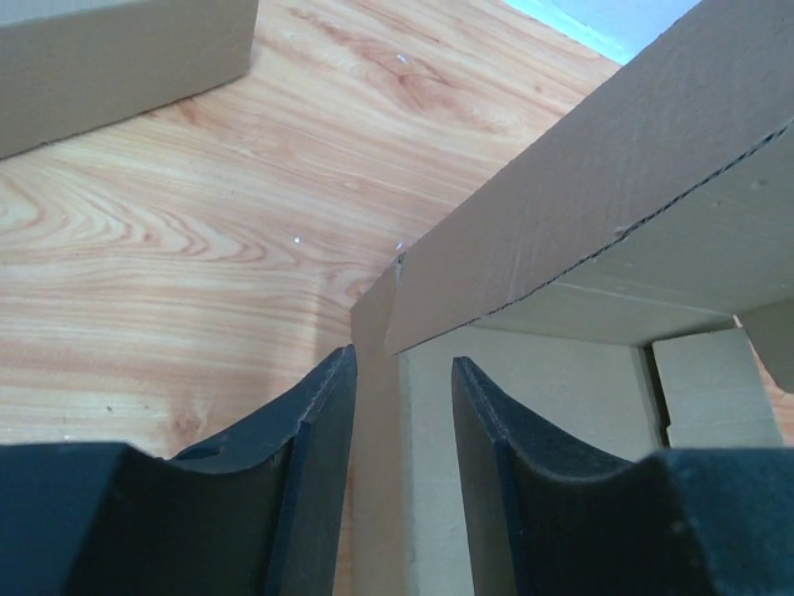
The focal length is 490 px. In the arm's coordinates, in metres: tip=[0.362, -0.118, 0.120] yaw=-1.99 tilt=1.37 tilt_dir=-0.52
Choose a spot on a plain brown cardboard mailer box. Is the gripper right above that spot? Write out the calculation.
Plain brown cardboard mailer box: at (602, 216)
Spot straight below the gripper: (307, 428)
Offset right in the image ≈ 0.025 m
Offset up in the image ≈ 0.023 m
Image right, in the arm's axes = (cos(yaw), sin(yaw)) = (cos(-1.99), sin(-1.99)) = (-0.407, -0.913)
Image up, in the arm's axes = (-sin(yaw), cos(yaw)) = (0.913, -0.407)
Move = offset right × image right + offset up × image up = 0.025 × (-0.407, -0.913) + 0.023 × (0.913, -0.407) = (0.011, -0.032) m
Goal = tip + move = (0.362, -0.118) + (0.011, -0.032) = (0.373, -0.150) m
Distance to move = √(0.011² + (-0.032)²) = 0.034 m
Lined up (within 0.02 m)? 0.034 ≥ 0.02, so no
